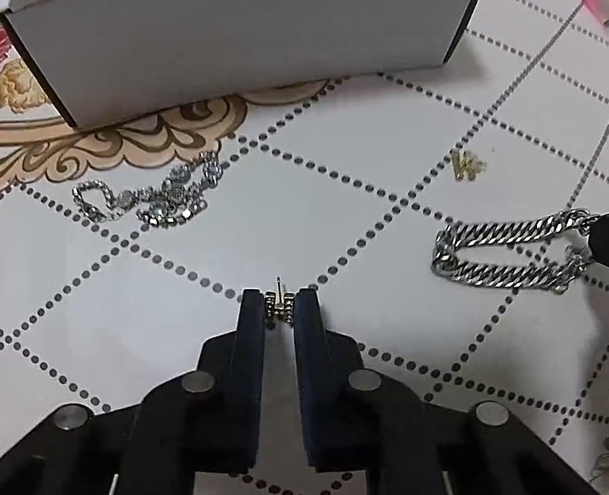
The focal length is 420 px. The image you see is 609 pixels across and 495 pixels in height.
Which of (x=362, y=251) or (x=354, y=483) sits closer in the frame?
(x=354, y=483)

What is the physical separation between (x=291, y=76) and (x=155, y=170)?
2.71 inches

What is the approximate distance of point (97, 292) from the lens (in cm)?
13.8

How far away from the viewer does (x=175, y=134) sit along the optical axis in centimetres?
15.9

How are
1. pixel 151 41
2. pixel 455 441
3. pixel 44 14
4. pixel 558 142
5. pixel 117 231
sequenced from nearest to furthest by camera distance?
1. pixel 455 441
2. pixel 44 14
3. pixel 151 41
4. pixel 117 231
5. pixel 558 142

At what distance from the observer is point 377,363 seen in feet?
0.453

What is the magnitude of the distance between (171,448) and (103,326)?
8.5 cm

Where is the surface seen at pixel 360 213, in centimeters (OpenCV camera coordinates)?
(2.1, -1.3, 15.4)

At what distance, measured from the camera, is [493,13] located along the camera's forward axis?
0.645 ft

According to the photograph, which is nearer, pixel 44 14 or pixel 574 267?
pixel 44 14

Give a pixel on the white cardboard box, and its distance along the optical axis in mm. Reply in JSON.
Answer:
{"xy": [245, 32], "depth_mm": 132}

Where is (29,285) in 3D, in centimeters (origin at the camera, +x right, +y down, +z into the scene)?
(-10.6, 1.8, 13.5)

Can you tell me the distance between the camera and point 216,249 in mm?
146

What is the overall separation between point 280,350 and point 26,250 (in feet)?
0.353

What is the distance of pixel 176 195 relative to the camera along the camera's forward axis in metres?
0.151

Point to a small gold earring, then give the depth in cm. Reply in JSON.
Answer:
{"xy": [279, 302], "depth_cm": 14.1}

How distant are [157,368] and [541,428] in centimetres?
14.6

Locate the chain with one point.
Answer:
[508, 257]

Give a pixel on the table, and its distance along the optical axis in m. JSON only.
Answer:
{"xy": [3, 274], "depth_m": 0.135}

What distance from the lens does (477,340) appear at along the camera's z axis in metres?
0.142

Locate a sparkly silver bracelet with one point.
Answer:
(155, 194)

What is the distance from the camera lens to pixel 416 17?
143 mm
